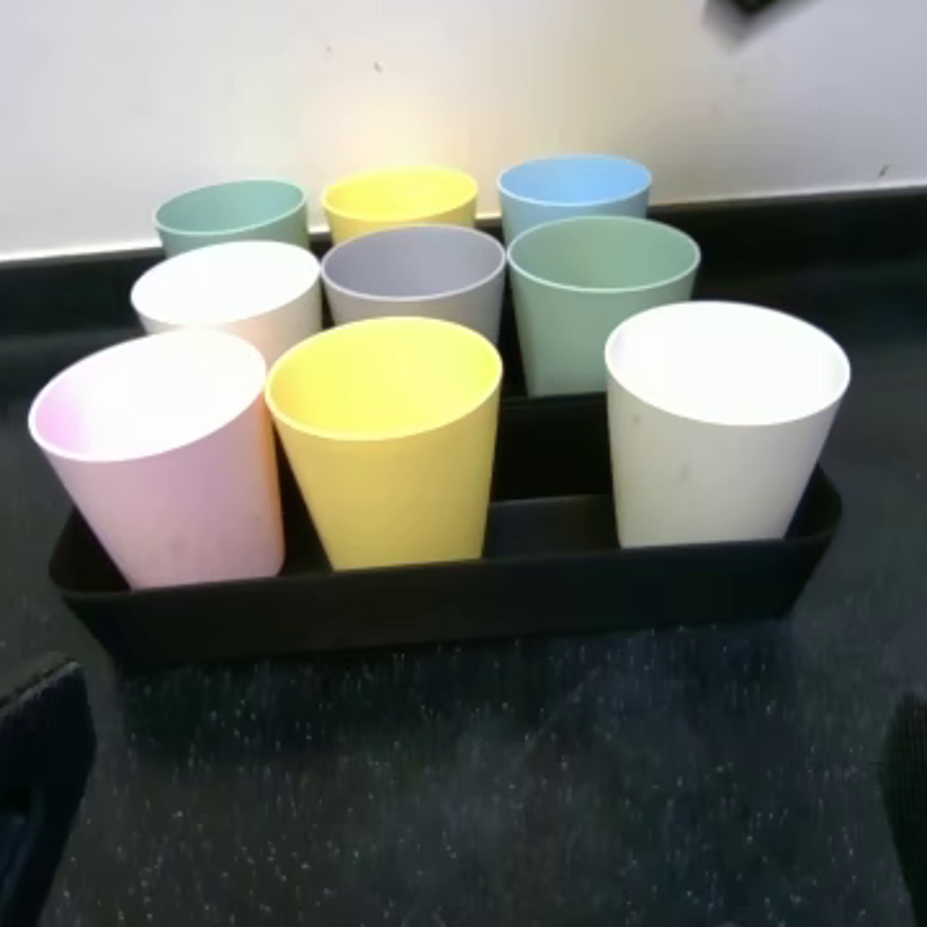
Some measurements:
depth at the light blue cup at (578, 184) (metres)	0.438
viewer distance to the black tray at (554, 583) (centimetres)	26.9
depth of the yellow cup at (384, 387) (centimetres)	30.2
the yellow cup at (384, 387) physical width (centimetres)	6.3
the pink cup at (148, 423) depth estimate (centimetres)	29.8
